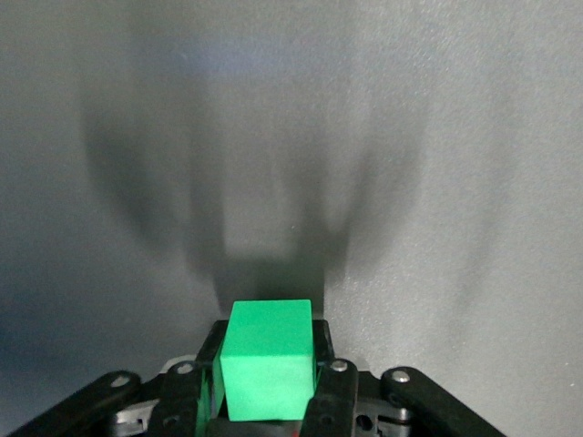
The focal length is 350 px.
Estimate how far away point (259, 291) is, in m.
0.165
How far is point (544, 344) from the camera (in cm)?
15.6
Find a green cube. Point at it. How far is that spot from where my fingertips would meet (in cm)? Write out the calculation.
Where the fingertips would meet: pixel (272, 355), depth ≈ 16.4 cm
Green cube: pixel (268, 346), depth ≈ 13.1 cm
Forward = object depth − fingertip depth = 13.1 − 16.4 = -3.3 cm
Right of the fingertips ≈ 0.1 cm
Down from the fingertips ≈ -1.6 cm
Straight-line distance = √(forward² + right² + down²) = √((-3.3)² + 0.1² + (-1.6)²) = 3.7 cm
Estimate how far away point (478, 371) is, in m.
0.165
